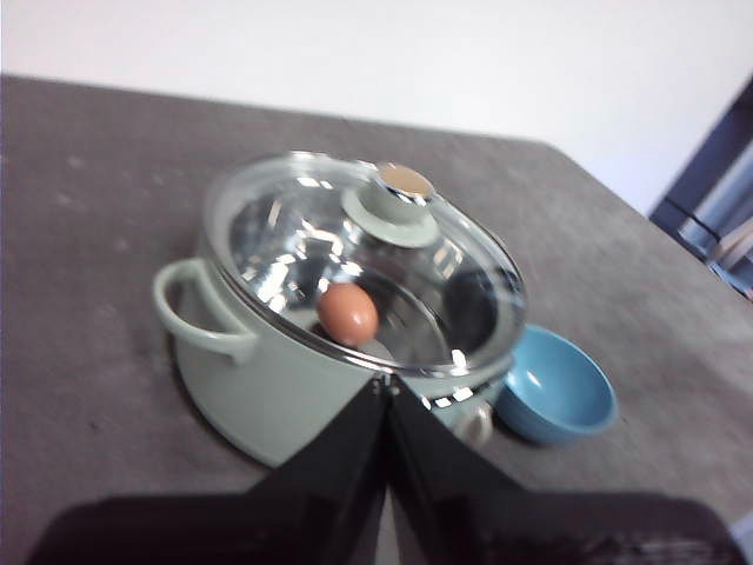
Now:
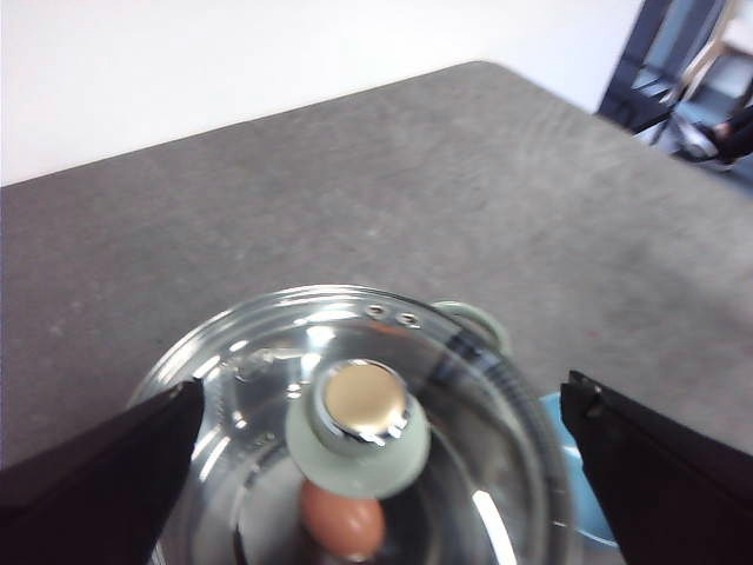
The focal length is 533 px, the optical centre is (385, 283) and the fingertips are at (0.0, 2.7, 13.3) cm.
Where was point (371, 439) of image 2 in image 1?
[402, 196]
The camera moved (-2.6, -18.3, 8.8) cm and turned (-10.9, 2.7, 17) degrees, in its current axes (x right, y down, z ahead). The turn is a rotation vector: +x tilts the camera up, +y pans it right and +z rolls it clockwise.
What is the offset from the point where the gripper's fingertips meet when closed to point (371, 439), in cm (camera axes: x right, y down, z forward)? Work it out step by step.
Same point in image 1: (402, 196)
Lens distortion: small
Corrected for the turn = (402, 196) rotated by (10.9, -2.7, -17) degrees = (334, 91)
Parallax in y = 91 - 439 = -348 px
Pixels from centre = 91 - 283 = -192 px
Depth = (focal length * move down - pixels from centre * move ahead) / parallax = (533 * (-18.3) - (-192) * 8.8) / (-348) = (-9753.9 - (-1689.6)) / (-348) = -8064.3 / (-348) = 23.2 cm
Right of the camera = (x - centre x) * depth / focal length = (371 - 385) * 23.2 / 533 = -0.6 cm
Down from the camera = (y - centre y) * depth / focal length = (439 - 283) * 23.2 / 533 = 6.8 cm
From the fingertips = (right, down, depth) - fingertips = (-0.6, 6.8, 23.2) - (0.0, 2.7, 13.3) = (-0.6, 4.1, 9.9) cm
Between the fingers? no
